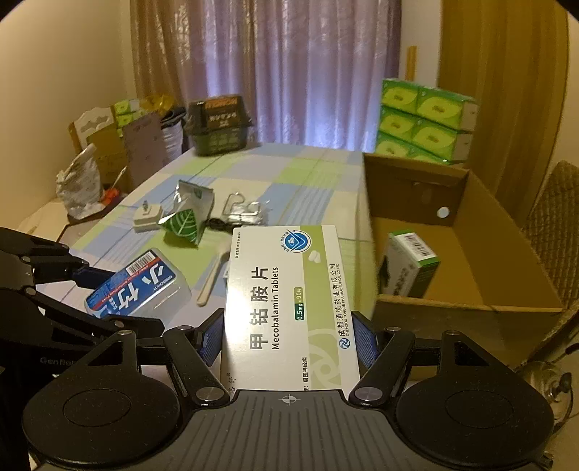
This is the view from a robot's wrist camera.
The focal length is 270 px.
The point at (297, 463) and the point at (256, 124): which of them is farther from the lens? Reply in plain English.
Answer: Ranking the point at (297, 463) and the point at (256, 124) by depth, the farther comes out as the point at (256, 124).
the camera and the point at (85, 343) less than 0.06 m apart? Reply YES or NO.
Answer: NO
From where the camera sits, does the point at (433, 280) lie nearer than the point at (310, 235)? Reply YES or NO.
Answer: NO
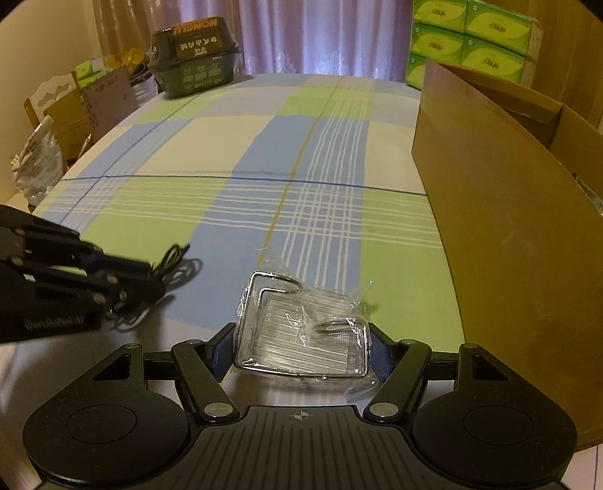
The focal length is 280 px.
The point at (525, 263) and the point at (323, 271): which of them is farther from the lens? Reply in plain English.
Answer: Ranking the point at (525, 263) and the point at (323, 271) by depth, the farther comes out as the point at (323, 271).
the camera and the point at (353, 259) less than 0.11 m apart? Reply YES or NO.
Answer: NO
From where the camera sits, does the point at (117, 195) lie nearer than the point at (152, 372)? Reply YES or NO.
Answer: NO
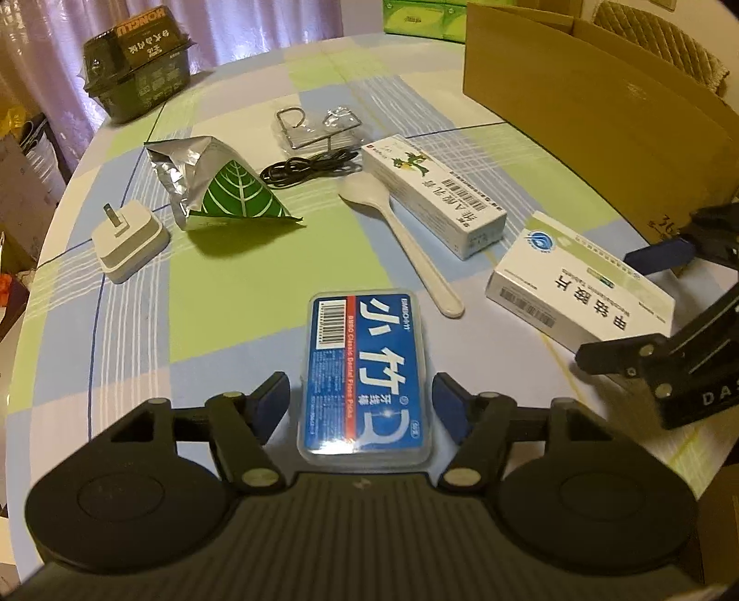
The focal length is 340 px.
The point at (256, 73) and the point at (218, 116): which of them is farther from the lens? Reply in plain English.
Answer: Ranking the point at (256, 73) and the point at (218, 116) by depth, the farther comes out as the point at (256, 73).
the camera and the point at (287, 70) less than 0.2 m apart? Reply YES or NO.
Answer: NO
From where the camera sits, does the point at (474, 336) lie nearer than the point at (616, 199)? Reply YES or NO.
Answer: YES
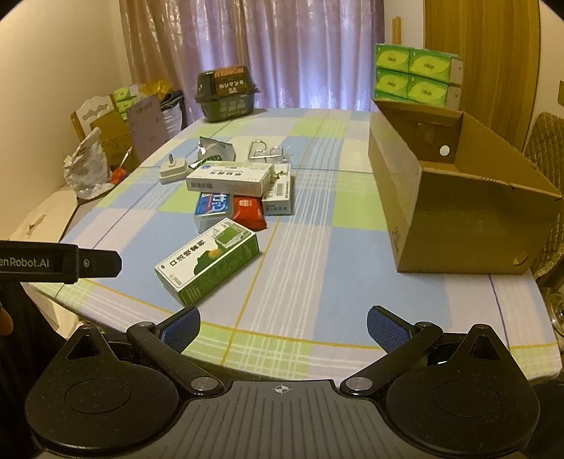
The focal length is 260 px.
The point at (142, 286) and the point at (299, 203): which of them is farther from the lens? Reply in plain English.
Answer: Ranking the point at (142, 286) and the point at (299, 203) by depth, the farther comes out as the point at (299, 203).
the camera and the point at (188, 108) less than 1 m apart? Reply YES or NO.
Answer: NO
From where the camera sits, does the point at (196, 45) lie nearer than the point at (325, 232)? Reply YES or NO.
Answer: NO
